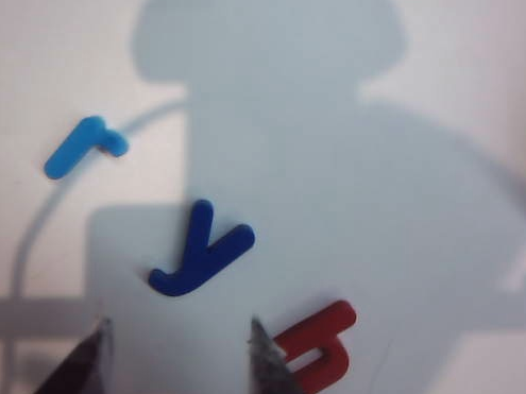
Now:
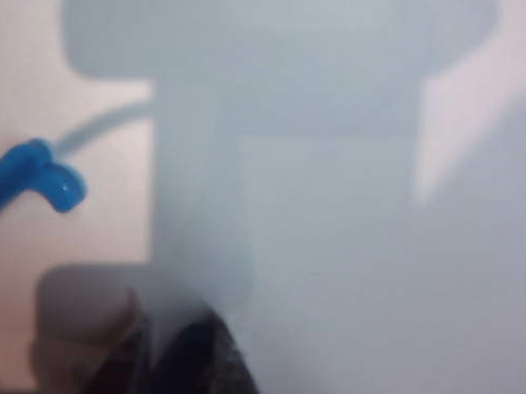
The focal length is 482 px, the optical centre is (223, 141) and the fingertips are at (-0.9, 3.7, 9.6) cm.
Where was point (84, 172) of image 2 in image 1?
[132, 140]
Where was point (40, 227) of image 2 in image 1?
[108, 179]
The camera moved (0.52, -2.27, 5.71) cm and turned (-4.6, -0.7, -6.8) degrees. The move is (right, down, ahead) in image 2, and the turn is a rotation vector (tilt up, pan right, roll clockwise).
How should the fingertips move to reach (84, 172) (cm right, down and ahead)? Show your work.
In image 1: (132, 140)
Lens distortion: small
With the camera's turn undone = (132, 140) rotated by (4.6, 0.7, 6.8) degrees = (141, 91)
Disparity in y = 91 − 172 = -81 px
Pixels from centre = 91 − 141 = -50 px
Depth = (focal length × move down − pixels from centre × move ahead) / disparity = (482 × (-2.27) − (-50) × 5.71) / (-81) = (-1094.14 − (-285.5)) / (-81) = -808.64 / (-81) = 10.0 cm
Right of the camera = (x − centre x) × depth / focal length = (84 − 223) × 10.0 / 482 = -2.9 cm
Down from the camera = (y − centre y) × depth / focal length = (172 − 141) × 10.0 / 482 = 0.6 cm
From the fingertips = (right, down, depth) − fingertips = (-2.9, 0.6, 10.0) − (-0.9, 3.7, 9.6) = (-2.0, -3.1, 0.4) cm
Between the fingers? no
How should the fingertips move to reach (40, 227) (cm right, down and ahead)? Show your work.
In image 1: (108, 179)
Lens distortion: small
With the camera's turn undone = (108, 179) rotated by (4.6, 0.7, 6.8) degrees = (113, 127)
Disparity in y = 127 − 227 = -100 px
Pixels from centre = 127 − 141 = -14 px
Depth = (focal length × move down − pixels from centre × move ahead) / disparity = (482 × (-2.27) − (-14) × 5.71) / (-100) = (-1094.14 − (-79.94)) / (-100) = -1014.2 / (-100) = 10.1 cm
Right of the camera = (x − centre x) × depth / focal length = (40 − 223) × 10.1 / 482 = -3.8 cm
Down from the camera = (y − centre y) × depth / focal length = (227 − 141) × 10.1 / 482 = 1.8 cm
From the fingertips = (right, down, depth) − fingertips = (-3.8, 1.8, 10.1) − (-0.9, 3.7, 9.6) = (-2.9, -1.9, 0.5) cm
Between the fingers? maybe
